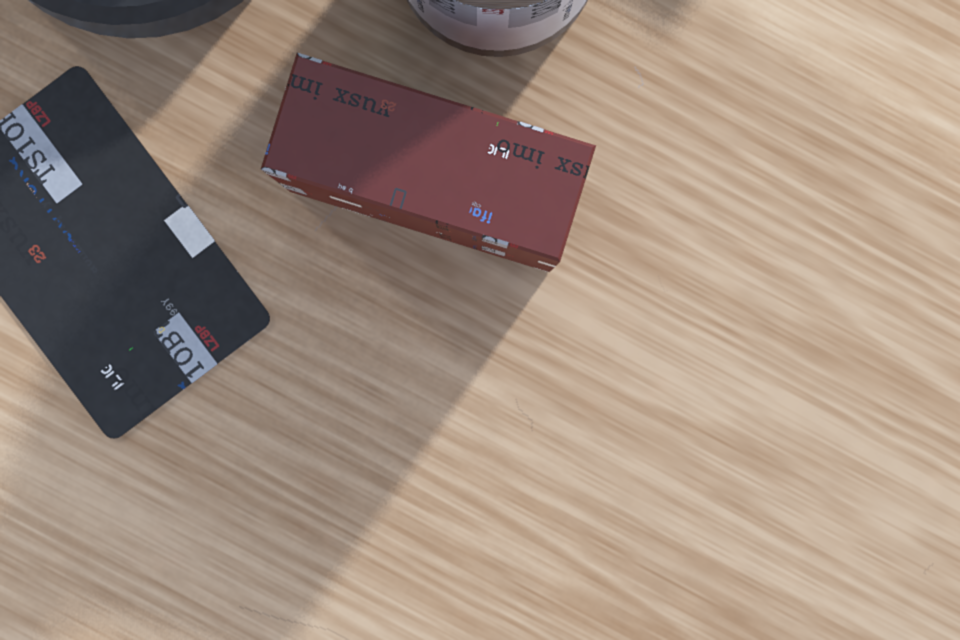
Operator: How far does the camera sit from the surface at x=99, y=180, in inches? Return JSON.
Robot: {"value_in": 24.9}
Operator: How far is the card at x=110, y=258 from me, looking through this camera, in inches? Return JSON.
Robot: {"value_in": 24.8}
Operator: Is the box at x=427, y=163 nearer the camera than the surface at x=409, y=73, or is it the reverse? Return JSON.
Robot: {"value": "box at x=427, y=163"}
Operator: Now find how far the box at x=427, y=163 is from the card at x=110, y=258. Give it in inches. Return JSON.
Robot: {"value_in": 4.8}
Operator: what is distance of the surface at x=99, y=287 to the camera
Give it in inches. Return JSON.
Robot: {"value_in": 24.8}
